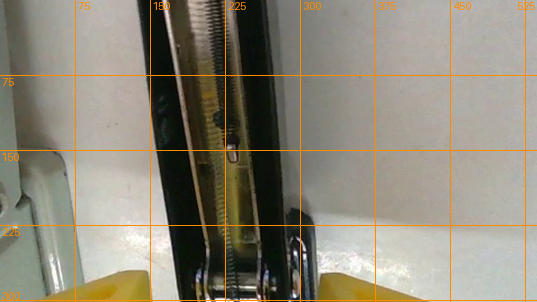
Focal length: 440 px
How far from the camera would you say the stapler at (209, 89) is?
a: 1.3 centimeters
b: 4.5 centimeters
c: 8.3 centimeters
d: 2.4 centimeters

c

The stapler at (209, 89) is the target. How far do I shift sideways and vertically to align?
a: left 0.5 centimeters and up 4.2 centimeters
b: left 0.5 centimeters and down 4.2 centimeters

a

